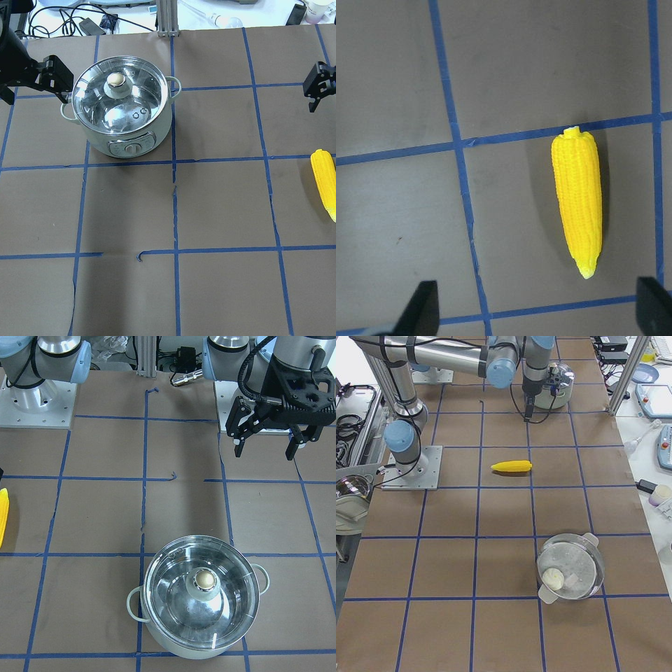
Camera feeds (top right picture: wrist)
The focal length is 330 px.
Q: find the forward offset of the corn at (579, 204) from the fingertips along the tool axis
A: Around 20.1 centimeters
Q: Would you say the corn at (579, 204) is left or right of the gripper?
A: Right
